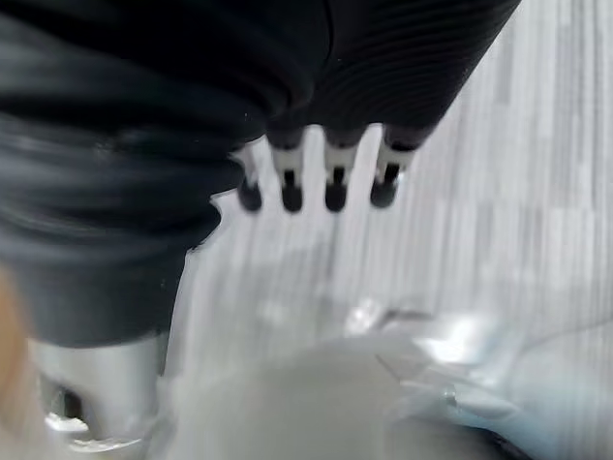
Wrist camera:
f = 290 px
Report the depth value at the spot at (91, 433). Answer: 8.1 centimeters.
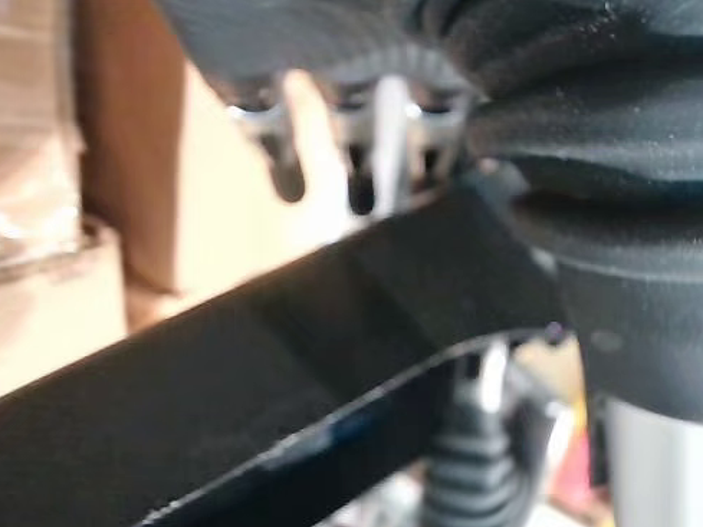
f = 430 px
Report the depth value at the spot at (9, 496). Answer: 10.3 centimeters.
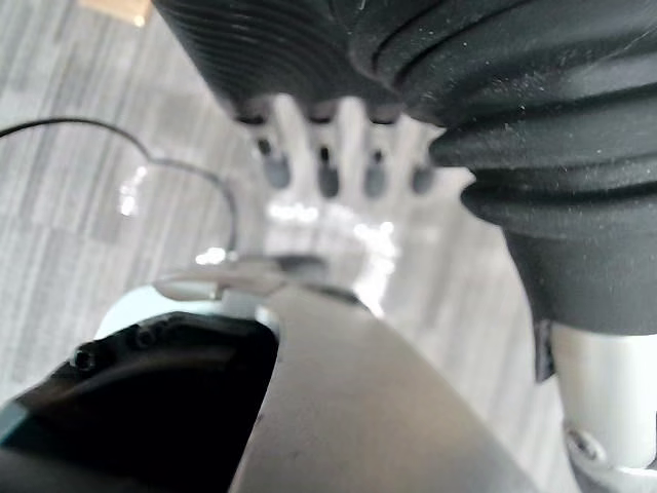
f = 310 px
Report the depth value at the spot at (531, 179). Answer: 6.4 centimeters.
